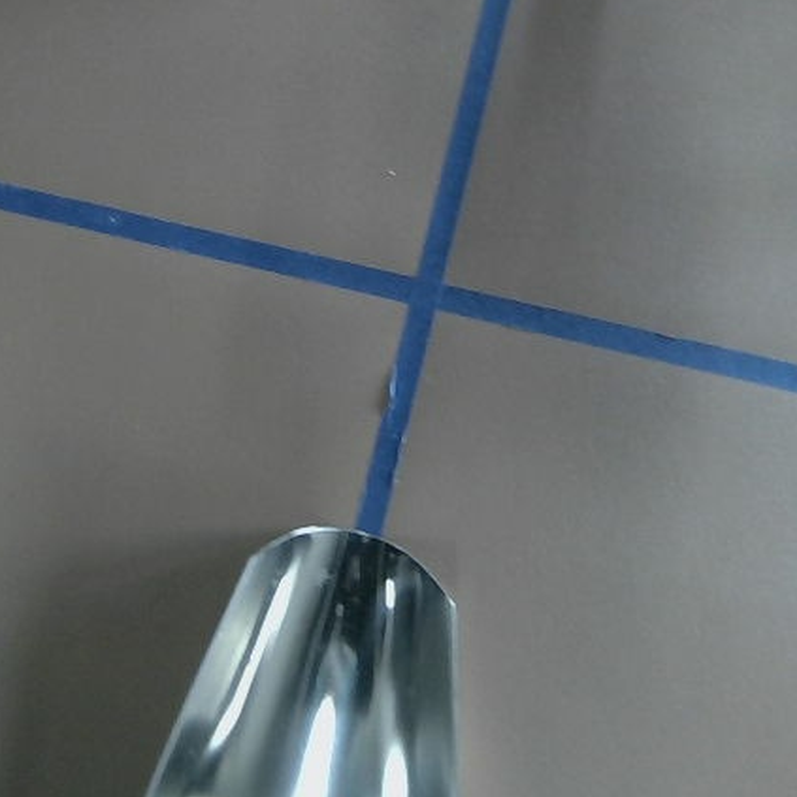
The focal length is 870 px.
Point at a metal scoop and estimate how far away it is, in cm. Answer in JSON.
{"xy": [323, 690], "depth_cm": 28.2}
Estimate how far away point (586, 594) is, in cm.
30.8
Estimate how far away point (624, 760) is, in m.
0.302
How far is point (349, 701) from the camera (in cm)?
28.2
